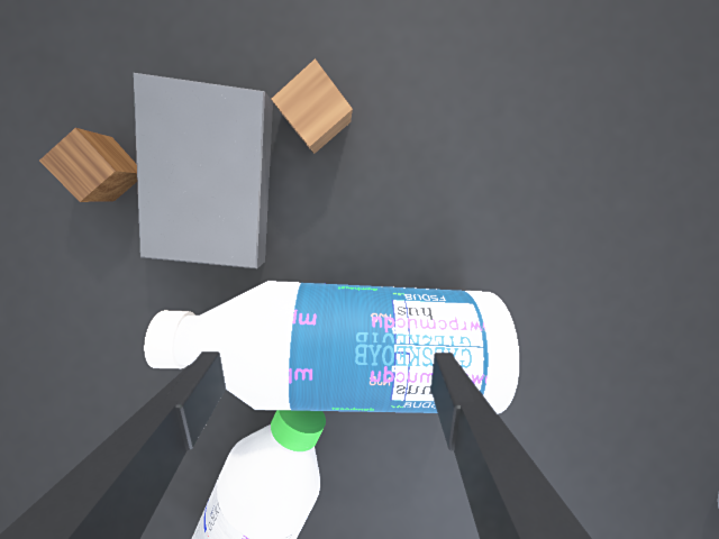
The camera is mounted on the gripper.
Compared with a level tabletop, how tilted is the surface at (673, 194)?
0°
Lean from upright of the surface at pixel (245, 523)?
75°
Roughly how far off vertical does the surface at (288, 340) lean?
62°
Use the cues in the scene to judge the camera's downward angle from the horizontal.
76°
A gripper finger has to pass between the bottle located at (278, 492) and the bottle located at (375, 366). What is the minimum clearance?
0.3 in
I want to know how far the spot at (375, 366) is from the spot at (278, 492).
3.8 in
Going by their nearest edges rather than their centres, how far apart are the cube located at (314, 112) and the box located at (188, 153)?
0.2 in
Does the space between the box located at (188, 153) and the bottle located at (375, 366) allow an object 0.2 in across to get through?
Yes
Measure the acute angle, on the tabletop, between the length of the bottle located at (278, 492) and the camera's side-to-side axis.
65°
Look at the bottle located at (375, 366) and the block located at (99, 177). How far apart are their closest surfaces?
2.7 in
